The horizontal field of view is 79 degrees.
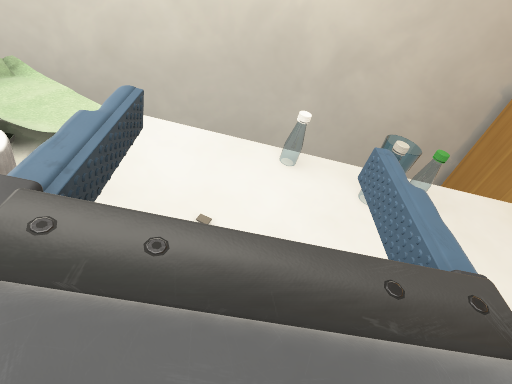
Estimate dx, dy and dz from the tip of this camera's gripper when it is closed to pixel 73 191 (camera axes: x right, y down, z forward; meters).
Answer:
(-0.054, 0.027, -0.063)

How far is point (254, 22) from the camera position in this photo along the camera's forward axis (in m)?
1.17

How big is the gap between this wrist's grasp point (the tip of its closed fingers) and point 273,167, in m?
0.46

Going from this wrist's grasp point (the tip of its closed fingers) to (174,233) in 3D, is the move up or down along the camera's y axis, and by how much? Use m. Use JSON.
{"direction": "down", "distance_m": 0.035}

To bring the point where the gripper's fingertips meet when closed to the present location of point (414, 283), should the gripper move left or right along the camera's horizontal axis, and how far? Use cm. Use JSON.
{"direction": "right", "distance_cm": 3.3}

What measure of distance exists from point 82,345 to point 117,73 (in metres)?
1.48

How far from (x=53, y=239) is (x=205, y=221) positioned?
39.7cm

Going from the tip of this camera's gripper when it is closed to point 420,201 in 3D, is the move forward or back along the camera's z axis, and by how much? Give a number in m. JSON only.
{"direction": "back", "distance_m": 0.030}

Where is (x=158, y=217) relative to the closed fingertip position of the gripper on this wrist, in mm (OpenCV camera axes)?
(-23, 32, -85)

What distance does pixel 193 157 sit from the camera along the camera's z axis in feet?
1.85

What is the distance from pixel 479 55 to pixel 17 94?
4.996 feet

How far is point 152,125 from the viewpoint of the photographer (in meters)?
0.61

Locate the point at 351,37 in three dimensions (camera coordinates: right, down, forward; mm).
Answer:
(370, -598, 1195)

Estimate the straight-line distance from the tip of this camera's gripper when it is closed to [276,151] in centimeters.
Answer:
51.1

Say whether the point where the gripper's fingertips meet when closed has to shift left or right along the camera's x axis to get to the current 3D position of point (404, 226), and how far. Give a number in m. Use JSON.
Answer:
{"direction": "right", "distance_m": 0.054}

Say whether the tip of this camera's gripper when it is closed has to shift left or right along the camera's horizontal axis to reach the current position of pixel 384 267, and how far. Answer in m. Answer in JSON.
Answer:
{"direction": "right", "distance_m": 0.027}

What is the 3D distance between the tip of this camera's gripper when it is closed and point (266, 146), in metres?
0.52

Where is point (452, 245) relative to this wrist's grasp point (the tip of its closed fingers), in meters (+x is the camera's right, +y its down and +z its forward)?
(0.065, 0.045, -0.046)

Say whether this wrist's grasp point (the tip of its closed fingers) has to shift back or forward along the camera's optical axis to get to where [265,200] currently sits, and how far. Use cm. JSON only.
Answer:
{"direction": "forward", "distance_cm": 37.4}

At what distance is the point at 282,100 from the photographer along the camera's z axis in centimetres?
136.3
